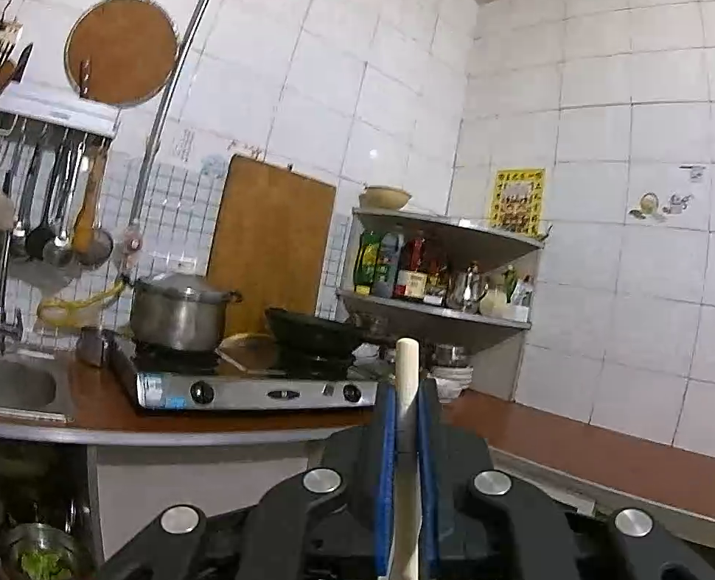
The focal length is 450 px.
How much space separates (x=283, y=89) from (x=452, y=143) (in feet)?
3.032

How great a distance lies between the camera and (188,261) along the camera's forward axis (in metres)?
1.366

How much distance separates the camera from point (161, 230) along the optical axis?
4.264ft

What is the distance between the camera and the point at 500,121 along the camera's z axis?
6.253ft

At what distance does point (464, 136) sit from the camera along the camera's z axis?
6.778 ft

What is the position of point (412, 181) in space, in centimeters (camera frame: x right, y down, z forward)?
(23.4, -47.2, 193.1)

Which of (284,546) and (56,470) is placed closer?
(284,546)

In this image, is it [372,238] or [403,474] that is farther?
[372,238]

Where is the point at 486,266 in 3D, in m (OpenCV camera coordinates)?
(0.516, -0.093, 1.772)

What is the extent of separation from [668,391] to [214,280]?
1529mm

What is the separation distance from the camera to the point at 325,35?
155.1cm

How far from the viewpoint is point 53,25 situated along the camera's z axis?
95.3cm

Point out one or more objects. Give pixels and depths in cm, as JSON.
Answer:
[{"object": "pot", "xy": [181, 311], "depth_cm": 98.9}, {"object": "pale wooden chopstick", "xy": [406, 359], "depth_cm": 12.1}, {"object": "kitchen counter", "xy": [612, 447], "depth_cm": 114.9}]

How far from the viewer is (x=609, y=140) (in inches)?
58.66

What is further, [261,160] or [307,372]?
[261,160]

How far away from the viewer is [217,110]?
135.2 centimetres

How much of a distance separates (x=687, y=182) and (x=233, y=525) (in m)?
1.688

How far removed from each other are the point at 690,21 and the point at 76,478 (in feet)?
7.867
